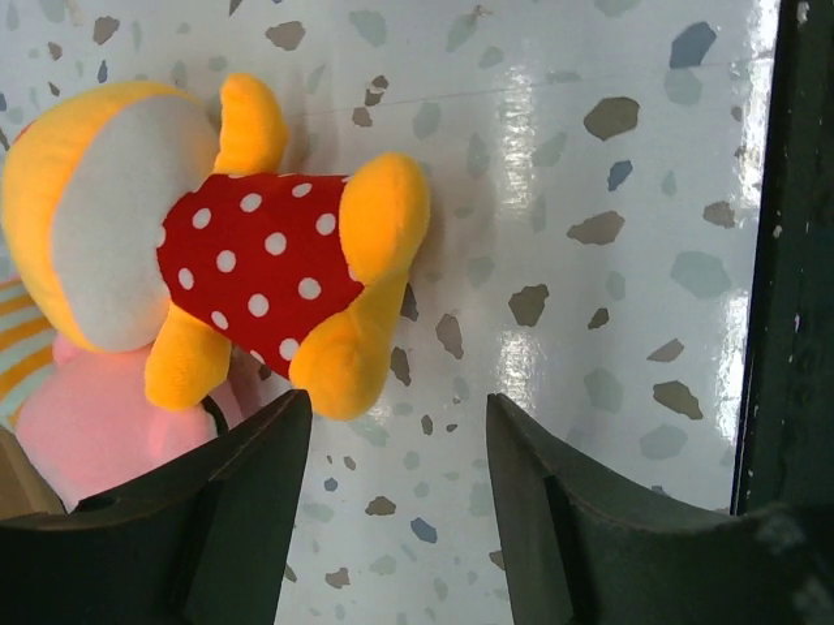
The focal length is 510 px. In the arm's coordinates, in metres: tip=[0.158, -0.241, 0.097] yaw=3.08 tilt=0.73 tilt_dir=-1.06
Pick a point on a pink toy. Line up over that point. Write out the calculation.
Pink toy: pixel (91, 432)
Spot straight below the gripper: (487, 330)
Gap right in the image ≈ -0.144 m
Gap up in the image ≈ -0.041 m
Image right, in the arm's axes = (cos(yaw), sin(yaw)) = (cos(3.08), sin(3.08)) = (-0.998, 0.062)
Image up, in the arm's axes = (-sin(yaw), cos(yaw)) = (-0.062, -0.998)
Move = gap right × image right + gap up × image up = -0.144 × (-0.998, 0.062) + (-0.041) × (-0.062, -0.998) = (0.146, 0.032) m
New position = tip + move = (0.158, -0.241) + (0.146, 0.032) = (0.304, -0.209) m
Distance to move = √(0.146² + 0.032²) = 0.149 m
Lined up to begin with (within 0.02 m)? 0.149 ≥ 0.02, so no
